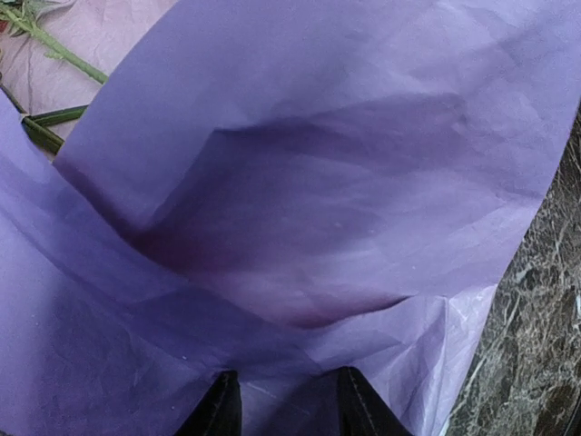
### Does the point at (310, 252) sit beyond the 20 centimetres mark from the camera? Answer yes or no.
no

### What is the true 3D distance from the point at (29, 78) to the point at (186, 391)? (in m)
0.187 metres

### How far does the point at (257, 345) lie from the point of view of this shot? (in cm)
9.2 centimetres

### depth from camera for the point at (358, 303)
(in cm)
9.6 centimetres

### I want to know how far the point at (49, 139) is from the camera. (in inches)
4.5 inches

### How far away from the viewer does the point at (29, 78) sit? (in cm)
12.8 centimetres

